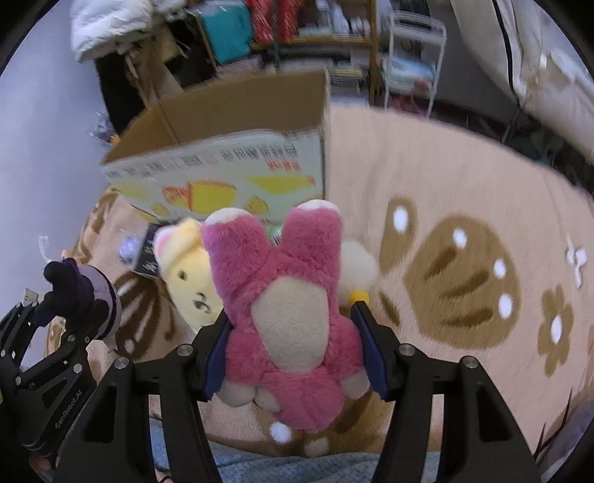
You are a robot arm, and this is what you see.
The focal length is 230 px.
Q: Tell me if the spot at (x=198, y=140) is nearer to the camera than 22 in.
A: Yes.
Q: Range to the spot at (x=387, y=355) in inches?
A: 2.8 in.
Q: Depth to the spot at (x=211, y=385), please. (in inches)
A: 2.5 in.
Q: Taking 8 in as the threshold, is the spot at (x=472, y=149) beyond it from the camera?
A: Yes.
